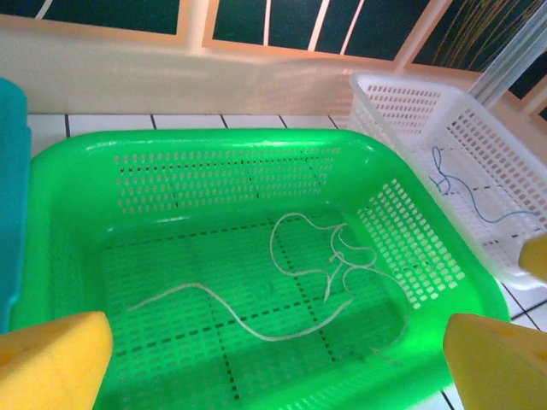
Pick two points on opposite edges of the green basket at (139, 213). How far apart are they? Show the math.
Physical size ≈ 36.7 cm
Opposite edges: (24, 270), (484, 268)
Size in the image = √((484 − 24)² + (270 − 268)²) = 460 px
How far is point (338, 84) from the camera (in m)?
0.540
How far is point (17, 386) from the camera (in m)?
0.062
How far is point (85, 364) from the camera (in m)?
0.083
